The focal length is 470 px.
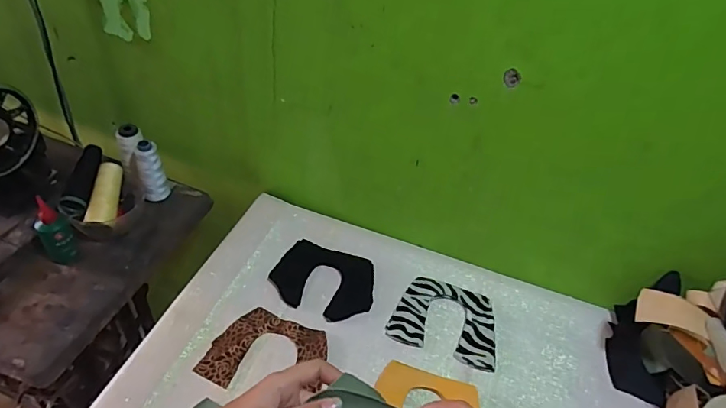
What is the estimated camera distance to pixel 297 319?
2.268ft

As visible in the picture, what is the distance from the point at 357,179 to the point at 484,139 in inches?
8.89

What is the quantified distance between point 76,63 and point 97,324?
1.573 ft

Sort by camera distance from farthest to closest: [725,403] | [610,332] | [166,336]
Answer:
[610,332] → [166,336] → [725,403]

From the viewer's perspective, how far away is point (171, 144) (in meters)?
0.90

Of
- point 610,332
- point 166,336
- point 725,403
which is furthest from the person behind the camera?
point 610,332

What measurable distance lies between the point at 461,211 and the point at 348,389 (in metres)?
0.44

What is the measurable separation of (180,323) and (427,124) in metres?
0.45

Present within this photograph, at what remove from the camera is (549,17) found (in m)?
0.54

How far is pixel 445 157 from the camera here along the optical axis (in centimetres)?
69.8

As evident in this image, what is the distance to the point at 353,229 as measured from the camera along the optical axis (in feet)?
2.75

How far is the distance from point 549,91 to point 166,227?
0.64m

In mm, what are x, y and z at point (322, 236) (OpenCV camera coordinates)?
(-69, 56, 809)

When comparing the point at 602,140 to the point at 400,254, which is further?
the point at 400,254

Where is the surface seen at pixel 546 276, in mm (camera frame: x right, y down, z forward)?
(303, 119, 777)

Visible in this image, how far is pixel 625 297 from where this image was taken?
28.74 inches

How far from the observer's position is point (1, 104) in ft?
2.21

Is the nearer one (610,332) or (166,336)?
(166,336)

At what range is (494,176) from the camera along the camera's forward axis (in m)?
0.69

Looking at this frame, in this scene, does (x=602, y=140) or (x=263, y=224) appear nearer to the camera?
(x=602, y=140)

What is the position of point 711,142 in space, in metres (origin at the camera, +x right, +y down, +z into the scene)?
(0.411, -0.072, 0.556)

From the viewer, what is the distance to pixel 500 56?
0.58 metres

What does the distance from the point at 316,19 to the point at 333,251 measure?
14.28 inches
